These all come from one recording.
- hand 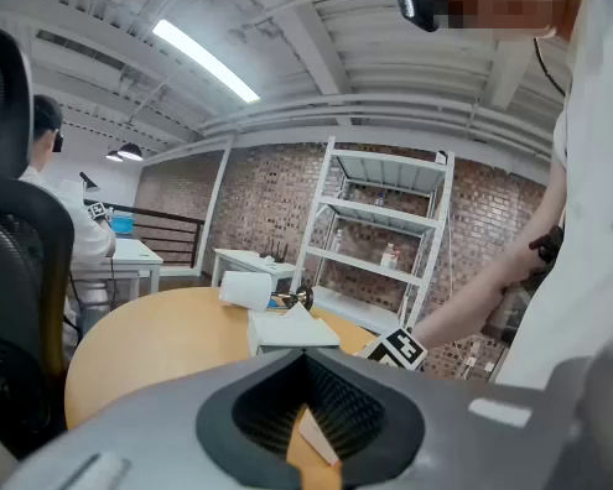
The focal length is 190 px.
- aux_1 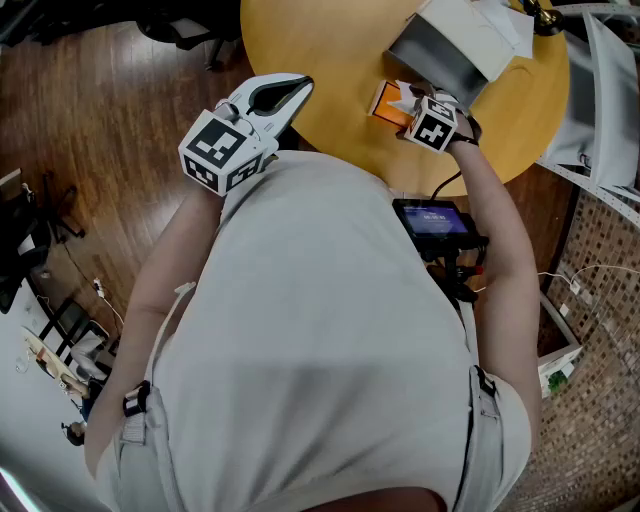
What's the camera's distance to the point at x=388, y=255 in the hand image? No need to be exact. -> The camera is separated from the point at x=388, y=255 in the hand image by 5 ft.
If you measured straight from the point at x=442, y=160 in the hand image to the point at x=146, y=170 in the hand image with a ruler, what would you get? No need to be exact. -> A straight line from the point at x=442, y=160 in the hand image to the point at x=146, y=170 in the hand image would be 22 ft long.
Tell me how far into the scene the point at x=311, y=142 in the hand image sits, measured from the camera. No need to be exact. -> The point at x=311, y=142 in the hand image has a depth from the camera of 8 ft.
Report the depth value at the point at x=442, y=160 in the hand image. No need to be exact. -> The z-distance from the camera to the point at x=442, y=160 in the hand image is 4 ft.
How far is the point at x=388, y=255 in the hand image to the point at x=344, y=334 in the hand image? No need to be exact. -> The distance separating the point at x=388, y=255 in the hand image and the point at x=344, y=334 in the hand image is roughly 3 ft.
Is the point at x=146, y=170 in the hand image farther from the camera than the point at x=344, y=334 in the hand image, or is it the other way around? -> Comparing the point at x=344, y=334 in the hand image and the point at x=146, y=170 in the hand image, the more distant object is the point at x=146, y=170 in the hand image.
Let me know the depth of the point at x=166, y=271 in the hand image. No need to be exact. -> The picture puts the point at x=166, y=271 in the hand image at a depth of 8 ft.
